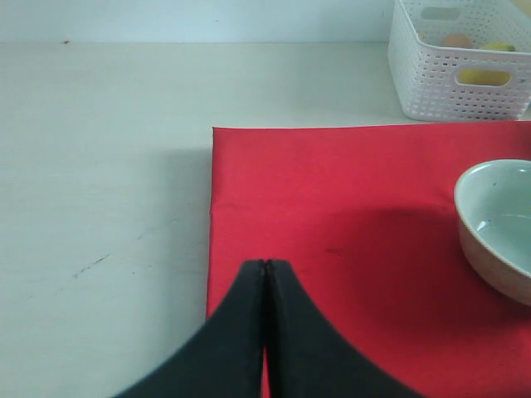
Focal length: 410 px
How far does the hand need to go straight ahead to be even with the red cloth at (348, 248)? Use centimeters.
~17.3 cm
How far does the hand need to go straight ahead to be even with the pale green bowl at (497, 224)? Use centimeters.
~18.3 cm
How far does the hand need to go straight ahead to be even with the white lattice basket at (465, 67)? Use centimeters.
~33.5 cm
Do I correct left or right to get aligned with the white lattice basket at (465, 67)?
right
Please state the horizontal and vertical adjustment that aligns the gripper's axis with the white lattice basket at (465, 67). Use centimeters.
right by 20.4 cm and up by 3.2 cm
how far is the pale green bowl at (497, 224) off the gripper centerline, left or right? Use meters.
right by 0.177 m
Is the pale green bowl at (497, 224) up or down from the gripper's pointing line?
down
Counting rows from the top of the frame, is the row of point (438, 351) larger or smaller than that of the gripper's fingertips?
larger
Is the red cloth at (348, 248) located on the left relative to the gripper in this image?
no
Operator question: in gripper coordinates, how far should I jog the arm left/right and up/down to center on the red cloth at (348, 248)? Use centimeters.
right by 6.3 cm and down by 8.6 cm
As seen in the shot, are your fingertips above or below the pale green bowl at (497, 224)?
below
